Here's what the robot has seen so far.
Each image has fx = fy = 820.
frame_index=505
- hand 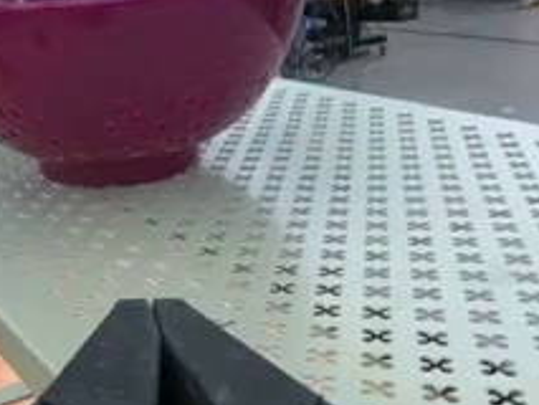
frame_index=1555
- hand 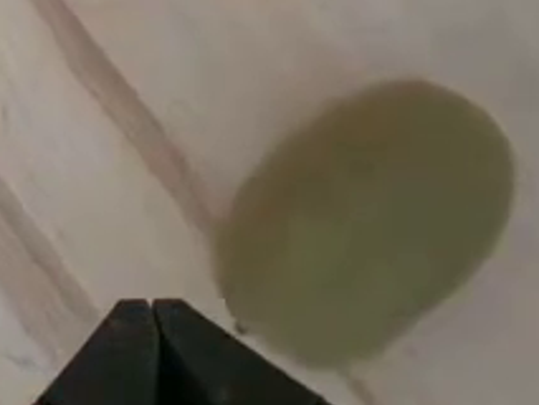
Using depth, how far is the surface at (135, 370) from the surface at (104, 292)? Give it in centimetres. 15.6 centimetres
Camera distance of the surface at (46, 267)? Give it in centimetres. 23.4 centimetres
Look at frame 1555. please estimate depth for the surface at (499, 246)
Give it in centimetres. 22.3 centimetres
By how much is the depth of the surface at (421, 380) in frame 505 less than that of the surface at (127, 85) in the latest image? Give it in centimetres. 5.2 centimetres
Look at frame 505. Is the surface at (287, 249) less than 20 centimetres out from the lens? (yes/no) No
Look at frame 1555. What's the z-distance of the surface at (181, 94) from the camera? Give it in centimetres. 22.6 centimetres
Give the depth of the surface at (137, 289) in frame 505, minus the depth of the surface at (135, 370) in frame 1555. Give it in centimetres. 13.3 centimetres
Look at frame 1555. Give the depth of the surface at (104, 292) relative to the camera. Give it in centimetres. 23.3 centimetres
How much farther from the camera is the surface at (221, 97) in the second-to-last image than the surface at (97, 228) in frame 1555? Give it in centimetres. 3.7 centimetres
